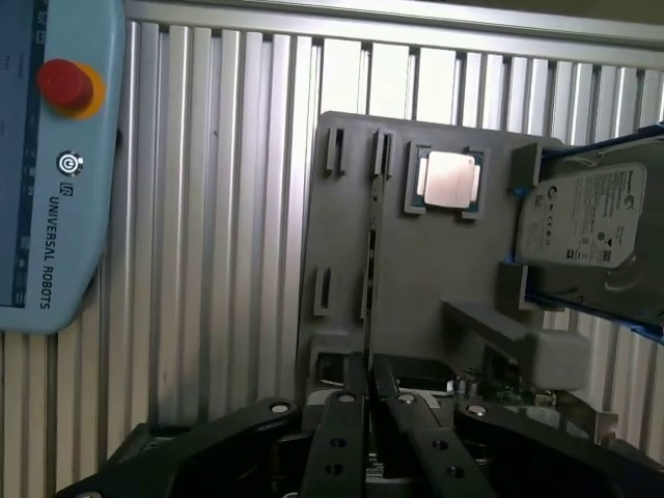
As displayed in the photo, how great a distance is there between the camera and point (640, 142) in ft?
0.715

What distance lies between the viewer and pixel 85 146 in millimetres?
275

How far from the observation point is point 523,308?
11.88 inches

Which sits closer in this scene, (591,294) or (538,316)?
(591,294)

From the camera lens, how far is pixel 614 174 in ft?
0.766

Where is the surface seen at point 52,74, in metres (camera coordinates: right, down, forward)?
(-0.175, -0.113, 0.254)

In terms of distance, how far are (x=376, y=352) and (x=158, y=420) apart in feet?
0.612

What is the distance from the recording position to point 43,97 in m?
0.271

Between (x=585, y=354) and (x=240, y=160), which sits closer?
(x=585, y=354)

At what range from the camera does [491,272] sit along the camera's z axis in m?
0.338

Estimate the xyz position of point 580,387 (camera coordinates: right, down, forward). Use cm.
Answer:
(12.5, 6.7, 20.2)

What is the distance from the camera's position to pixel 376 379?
12.9cm

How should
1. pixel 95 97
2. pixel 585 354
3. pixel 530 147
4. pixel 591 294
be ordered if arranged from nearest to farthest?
pixel 585 354, pixel 591 294, pixel 95 97, pixel 530 147

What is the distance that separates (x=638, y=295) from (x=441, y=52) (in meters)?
0.232

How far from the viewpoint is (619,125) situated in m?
0.346

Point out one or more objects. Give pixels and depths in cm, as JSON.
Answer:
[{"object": "blue pendant", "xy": [52, 156], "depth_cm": 27.4}, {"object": "hard drive", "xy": [587, 223], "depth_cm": 25.3}, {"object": "processor", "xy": [450, 180], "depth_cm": 31.5}, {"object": "grey parts tray", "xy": [415, 289], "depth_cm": 33.4}]

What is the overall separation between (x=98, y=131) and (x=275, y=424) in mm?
262

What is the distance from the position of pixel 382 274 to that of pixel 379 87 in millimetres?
151
